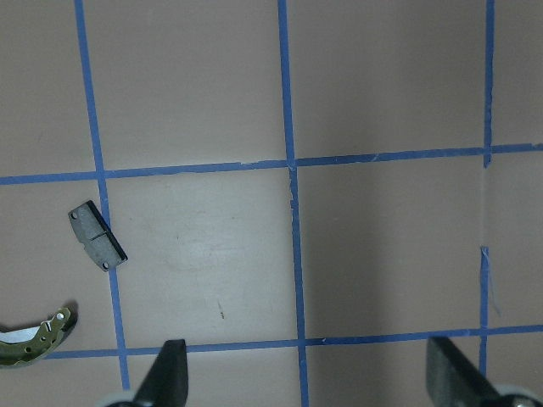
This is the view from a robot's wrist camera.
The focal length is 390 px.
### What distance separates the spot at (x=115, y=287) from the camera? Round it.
The depth is 51 centimetres.

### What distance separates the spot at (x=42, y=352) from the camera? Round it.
The depth is 50 centimetres.

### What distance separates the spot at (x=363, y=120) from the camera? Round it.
The depth is 48 centimetres.

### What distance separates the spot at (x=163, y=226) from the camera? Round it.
The depth is 50 centimetres.

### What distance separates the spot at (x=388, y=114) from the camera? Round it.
The depth is 48 centimetres.

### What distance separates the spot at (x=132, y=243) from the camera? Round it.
The depth is 51 centimetres.

